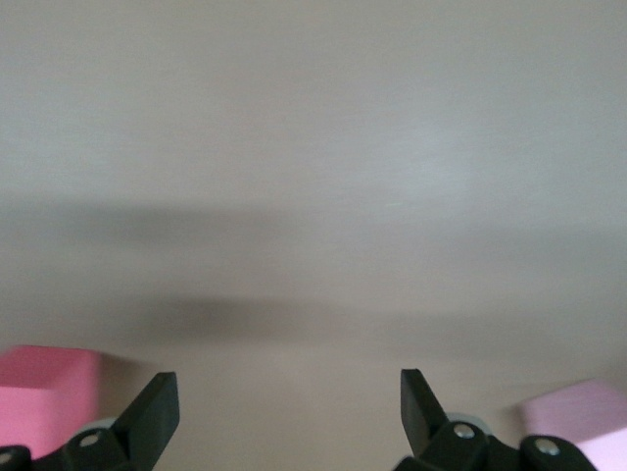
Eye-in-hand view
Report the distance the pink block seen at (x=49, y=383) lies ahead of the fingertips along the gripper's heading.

Around 7.9 cm forward.

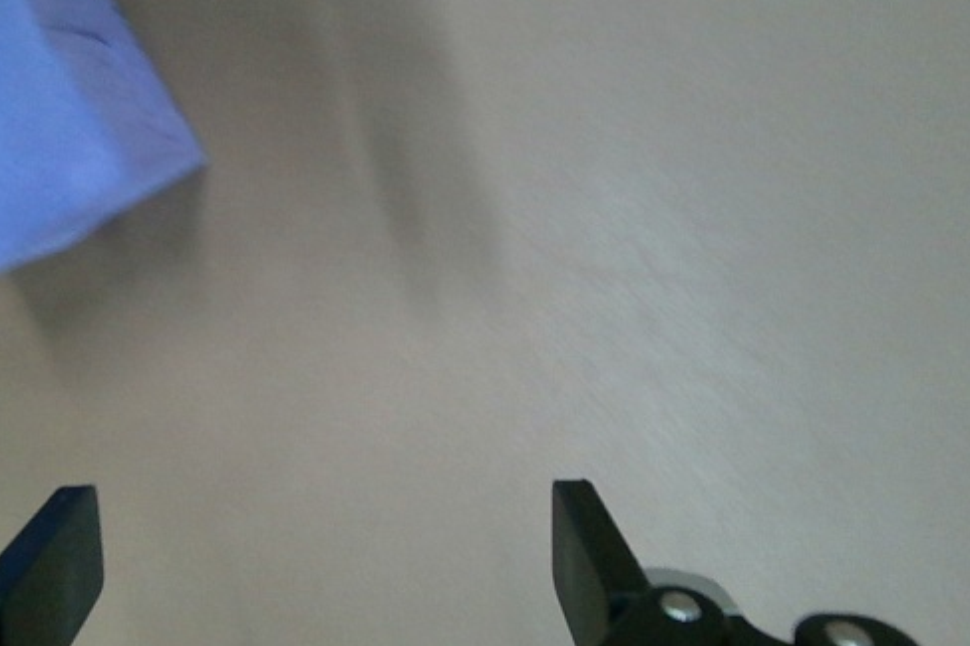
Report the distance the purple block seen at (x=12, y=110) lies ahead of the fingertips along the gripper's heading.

Around 3.7 cm forward.

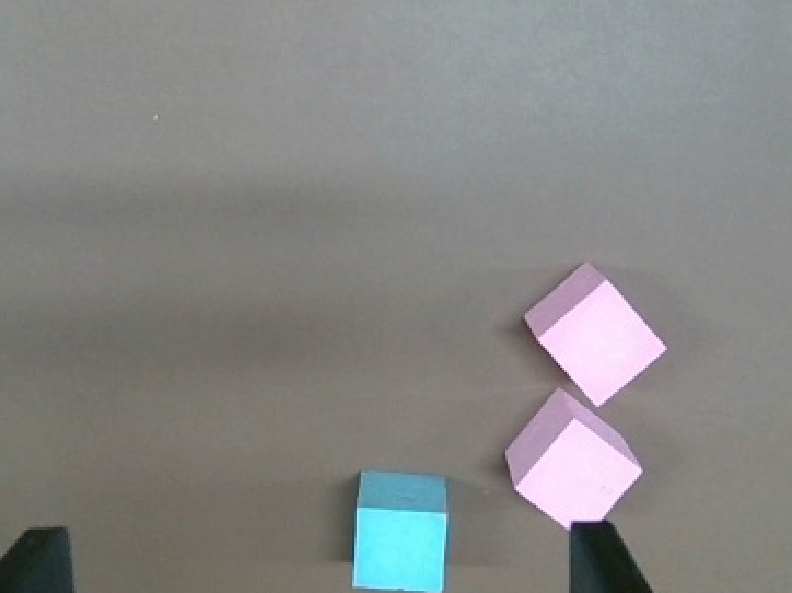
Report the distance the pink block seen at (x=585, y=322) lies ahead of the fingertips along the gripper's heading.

Around 37.1 cm forward.

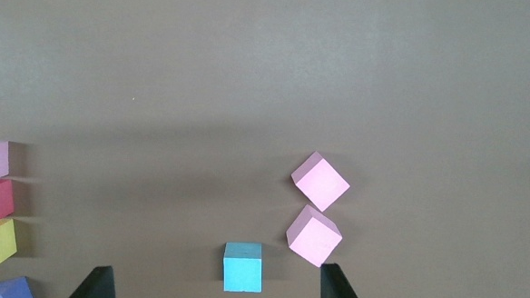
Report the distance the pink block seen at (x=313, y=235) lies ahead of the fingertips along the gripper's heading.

Around 36.9 cm forward.

